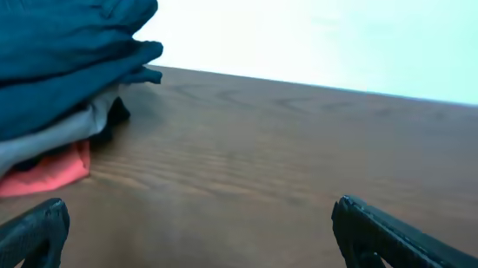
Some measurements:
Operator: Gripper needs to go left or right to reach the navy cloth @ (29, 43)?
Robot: Left.
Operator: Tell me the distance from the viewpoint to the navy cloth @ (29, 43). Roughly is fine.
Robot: Close to 0.21m.
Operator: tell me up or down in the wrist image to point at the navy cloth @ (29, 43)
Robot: Up, in the image.
